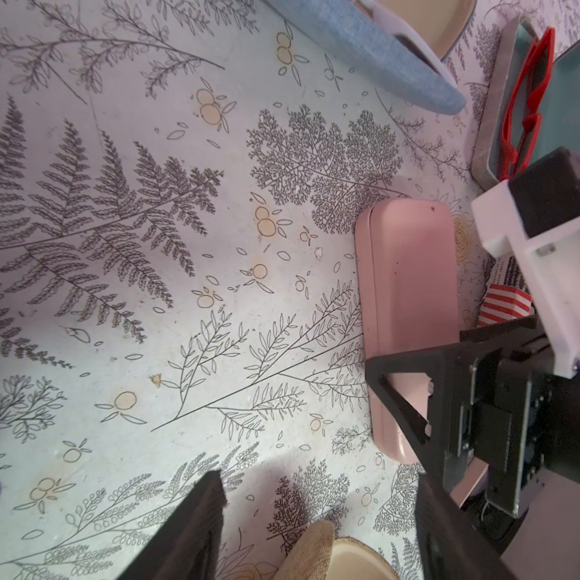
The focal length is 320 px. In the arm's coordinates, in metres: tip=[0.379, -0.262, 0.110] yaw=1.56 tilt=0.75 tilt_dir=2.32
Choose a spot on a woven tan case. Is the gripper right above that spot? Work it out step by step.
Woven tan case: pixel (328, 547)
Spot straight below the gripper: (228, 402)
Error right in the picture ≈ 0.037 m
Error up in the picture ≈ -0.064 m
Picture right, in the arm's axes = (cos(yaw), sin(yaw)) = (cos(1.56), sin(1.56)) = (0.011, 1.000)
Picture up, in the arm's axes = (-sin(yaw), cos(yaw)) = (-1.000, 0.011)
Move = error right × picture right + error up × picture up = 0.037 × (0.011, 1.000) + (-0.064) × (-1.000, 0.011) = (0.064, 0.036) m
Goal = tip + move = (0.379, -0.262) + (0.064, 0.036) = (0.443, -0.226) m
Distance to move = √(0.064² + 0.036²) = 0.073 m
Lined up (within 0.02 m)? 0.073 ≥ 0.02, so no
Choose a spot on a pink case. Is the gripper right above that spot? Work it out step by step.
Pink case: pixel (408, 300)
Spot straight below the gripper: (228, 402)
Error right in the picture ≈ 0.103 m
Error up in the picture ≈ 0.051 m
Picture right, in the arm's axes = (cos(yaw), sin(yaw)) = (cos(1.56), sin(1.56)) = (0.011, 1.000)
Picture up, in the arm's axes = (-sin(yaw), cos(yaw)) = (-1.000, 0.011)
Move = error right × picture right + error up × picture up = 0.103 × (0.011, 1.000) + 0.051 × (-1.000, 0.011) = (-0.050, 0.104) m
Goal = tip + move = (0.379, -0.262) + (-0.050, 0.104) = (0.329, -0.158) m
Distance to move = √((-0.050)² + 0.104²) = 0.115 m
Lined up (within 0.02 m)? 0.115 ≥ 0.02, so no
